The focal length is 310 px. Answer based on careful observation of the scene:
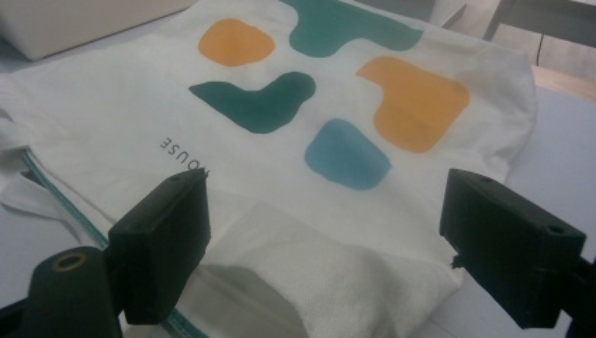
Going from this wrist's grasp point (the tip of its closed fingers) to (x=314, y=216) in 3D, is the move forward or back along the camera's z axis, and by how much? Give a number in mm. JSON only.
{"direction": "forward", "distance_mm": 85}

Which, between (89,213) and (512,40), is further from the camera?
(512,40)

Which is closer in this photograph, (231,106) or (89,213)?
(89,213)

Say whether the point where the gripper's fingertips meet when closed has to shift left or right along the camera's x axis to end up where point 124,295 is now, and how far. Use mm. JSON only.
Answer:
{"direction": "left", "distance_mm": 46}

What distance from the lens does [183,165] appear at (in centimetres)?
23.0

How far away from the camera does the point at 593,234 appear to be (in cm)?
20.6

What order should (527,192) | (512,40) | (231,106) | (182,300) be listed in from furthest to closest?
(512,40), (231,106), (527,192), (182,300)

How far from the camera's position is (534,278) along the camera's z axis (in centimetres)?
6.5

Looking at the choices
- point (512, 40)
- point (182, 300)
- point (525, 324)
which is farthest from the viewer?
point (512, 40)

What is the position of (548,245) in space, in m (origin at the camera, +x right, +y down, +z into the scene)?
(0.052, 0.016, 0.063)

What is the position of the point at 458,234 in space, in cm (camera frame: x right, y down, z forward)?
(4.7, 1.9, 8.8)

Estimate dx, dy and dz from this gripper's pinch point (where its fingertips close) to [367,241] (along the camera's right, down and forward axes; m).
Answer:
(0.033, 0.037, 0.069)

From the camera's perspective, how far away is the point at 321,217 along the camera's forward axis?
196 millimetres

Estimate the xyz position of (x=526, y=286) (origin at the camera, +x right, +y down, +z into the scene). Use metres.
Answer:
(0.051, 0.026, 0.067)

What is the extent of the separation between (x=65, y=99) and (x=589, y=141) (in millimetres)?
477

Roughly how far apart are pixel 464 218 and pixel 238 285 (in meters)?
0.12

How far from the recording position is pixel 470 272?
0.278ft

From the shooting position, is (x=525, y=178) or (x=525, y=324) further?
(x=525, y=178)

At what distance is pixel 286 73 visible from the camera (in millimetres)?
308

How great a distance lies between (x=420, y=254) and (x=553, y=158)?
17.6cm

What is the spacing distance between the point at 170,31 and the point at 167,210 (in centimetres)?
36.7

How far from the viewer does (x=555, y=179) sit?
239mm

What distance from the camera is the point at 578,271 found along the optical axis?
2.53 inches

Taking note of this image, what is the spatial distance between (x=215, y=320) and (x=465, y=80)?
10.85 inches

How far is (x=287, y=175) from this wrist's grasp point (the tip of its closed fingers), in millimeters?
111

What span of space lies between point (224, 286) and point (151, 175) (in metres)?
0.10

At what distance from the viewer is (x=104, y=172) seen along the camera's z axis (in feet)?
0.72
